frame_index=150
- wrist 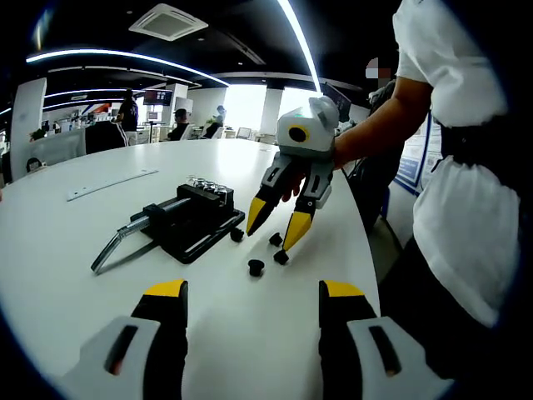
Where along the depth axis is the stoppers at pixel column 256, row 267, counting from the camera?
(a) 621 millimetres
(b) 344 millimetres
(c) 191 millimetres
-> c
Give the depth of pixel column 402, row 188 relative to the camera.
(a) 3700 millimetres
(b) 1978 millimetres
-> b
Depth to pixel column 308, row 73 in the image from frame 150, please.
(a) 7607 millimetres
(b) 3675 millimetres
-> b
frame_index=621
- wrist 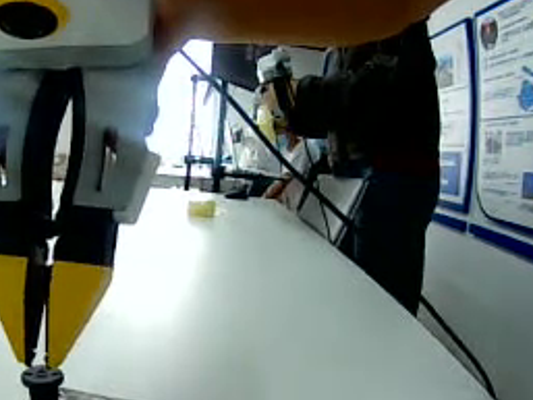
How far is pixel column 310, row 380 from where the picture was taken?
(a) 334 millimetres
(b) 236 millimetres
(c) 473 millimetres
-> a
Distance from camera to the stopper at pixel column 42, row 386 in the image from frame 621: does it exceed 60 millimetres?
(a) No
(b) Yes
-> b
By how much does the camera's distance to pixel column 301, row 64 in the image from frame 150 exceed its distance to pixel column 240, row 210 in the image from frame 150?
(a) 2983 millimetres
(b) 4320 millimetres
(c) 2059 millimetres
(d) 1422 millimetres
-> a
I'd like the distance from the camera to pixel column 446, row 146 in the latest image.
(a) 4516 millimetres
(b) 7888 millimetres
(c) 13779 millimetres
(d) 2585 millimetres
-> d
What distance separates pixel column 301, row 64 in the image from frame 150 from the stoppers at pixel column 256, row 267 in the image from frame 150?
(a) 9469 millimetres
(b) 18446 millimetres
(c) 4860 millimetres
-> c
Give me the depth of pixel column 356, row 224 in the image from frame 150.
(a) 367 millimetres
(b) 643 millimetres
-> a
